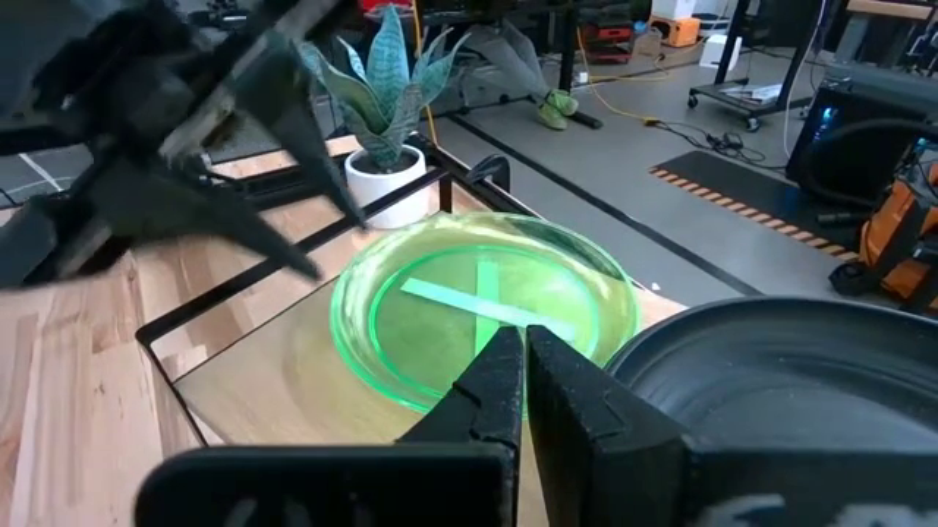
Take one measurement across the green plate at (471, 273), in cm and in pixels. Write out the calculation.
Physical size: about 16.0 cm
Edge pixels: (335, 338), (617, 265)
Size in pixels = sqrt((617 - 335)^2 + (338 - 265)^2) = 291 px
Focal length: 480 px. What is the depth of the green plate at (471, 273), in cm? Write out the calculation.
Distance from the camera = focal length * physical size / size in pixels = 480 * 16.0 / 291 = 26.4 cm
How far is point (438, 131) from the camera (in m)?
3.19
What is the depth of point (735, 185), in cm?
254.6
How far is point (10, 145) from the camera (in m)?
0.74
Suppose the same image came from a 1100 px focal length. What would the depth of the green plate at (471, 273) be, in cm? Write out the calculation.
Distance from the camera = focal length * physical size / size in pixels = 1100 * 16.0 / 291 = 60.5 cm
